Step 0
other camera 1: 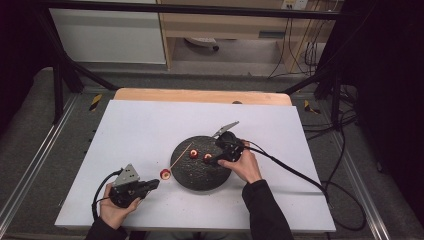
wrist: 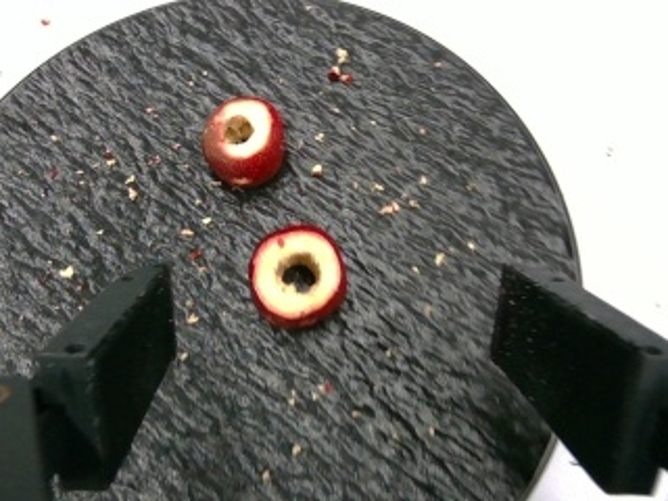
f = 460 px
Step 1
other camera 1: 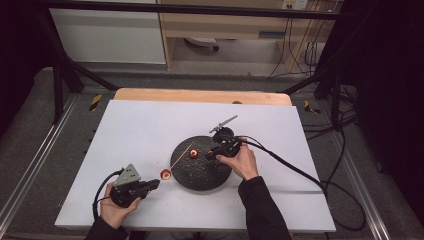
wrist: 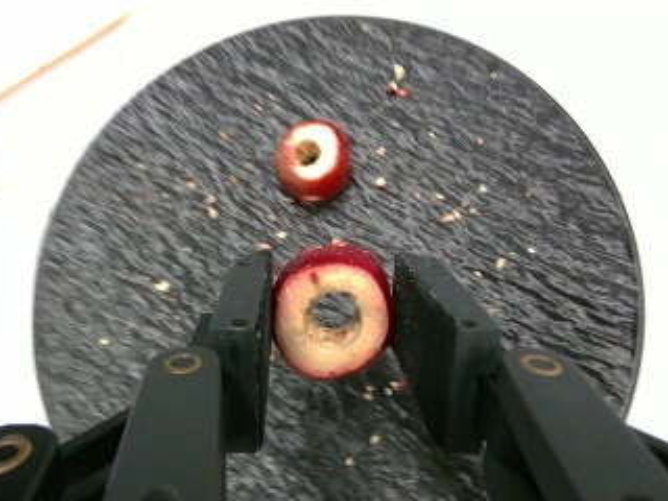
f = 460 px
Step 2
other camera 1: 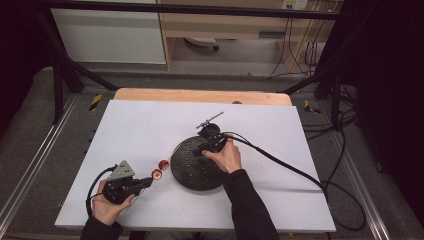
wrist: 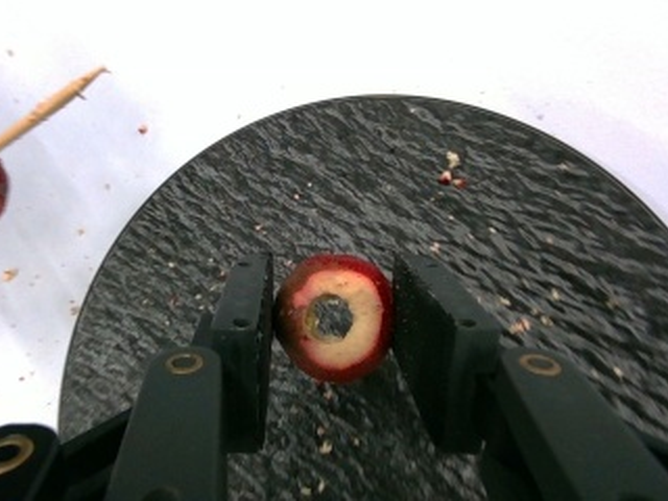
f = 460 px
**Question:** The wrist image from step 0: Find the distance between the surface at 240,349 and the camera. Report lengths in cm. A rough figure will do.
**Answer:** 14 centimeters

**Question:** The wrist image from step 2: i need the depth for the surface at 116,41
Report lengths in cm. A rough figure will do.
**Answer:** 23 centimeters

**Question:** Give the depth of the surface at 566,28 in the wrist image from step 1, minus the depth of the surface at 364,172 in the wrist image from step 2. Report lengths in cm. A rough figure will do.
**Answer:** 3 centimeters

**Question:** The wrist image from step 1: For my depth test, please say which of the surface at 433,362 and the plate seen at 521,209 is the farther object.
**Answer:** the plate seen at 521,209

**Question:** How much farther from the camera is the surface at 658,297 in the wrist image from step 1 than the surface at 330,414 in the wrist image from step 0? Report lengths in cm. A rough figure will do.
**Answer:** 3 centimeters

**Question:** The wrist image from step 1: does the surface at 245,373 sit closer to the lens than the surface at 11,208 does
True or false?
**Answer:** true

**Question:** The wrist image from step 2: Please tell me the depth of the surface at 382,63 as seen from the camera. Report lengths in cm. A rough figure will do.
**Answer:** 20 centimeters

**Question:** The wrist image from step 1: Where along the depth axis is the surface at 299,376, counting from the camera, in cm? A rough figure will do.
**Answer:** 16 centimeters

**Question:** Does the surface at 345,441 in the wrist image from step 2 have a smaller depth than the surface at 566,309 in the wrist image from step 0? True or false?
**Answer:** false

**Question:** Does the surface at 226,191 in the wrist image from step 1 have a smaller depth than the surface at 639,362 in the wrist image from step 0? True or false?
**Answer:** false

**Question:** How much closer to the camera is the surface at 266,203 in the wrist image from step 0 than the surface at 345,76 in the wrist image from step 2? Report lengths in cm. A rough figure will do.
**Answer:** 4 centimeters

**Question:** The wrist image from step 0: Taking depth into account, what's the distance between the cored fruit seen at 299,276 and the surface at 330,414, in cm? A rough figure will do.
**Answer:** 4 centimeters

